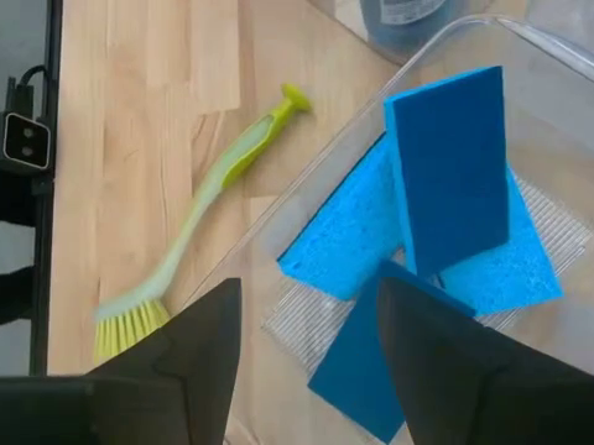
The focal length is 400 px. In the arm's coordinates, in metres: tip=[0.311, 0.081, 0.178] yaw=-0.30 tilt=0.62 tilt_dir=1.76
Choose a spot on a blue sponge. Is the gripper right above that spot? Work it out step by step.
Blue sponge: pixel (443, 116)
Spot straight below the gripper: (372, 295)
Offset right in the image ≈ 0.046 m
Offset up in the image ≈ 0.089 m
Image right, in the arm's axes = (cos(yaw), sin(yaw)) = (cos(-0.30), sin(-0.30)) = (0.955, -0.296)
Image up, in the arm's axes = (-sin(yaw), cos(yaw)) = (0.296, 0.955)
Move = offset right × image right + offset up × image up = 0.046 × (0.955, -0.296) + 0.089 × (0.296, 0.955) = (0.070, 0.071) m
New position = tip + move = (0.311, 0.081) + (0.070, 0.071) = (0.381, 0.152) m
Distance to move = √(0.070² + 0.071²) = 0.100 m
Lined up (within 0.02 m)? 0.100 ≥ 0.02, so no
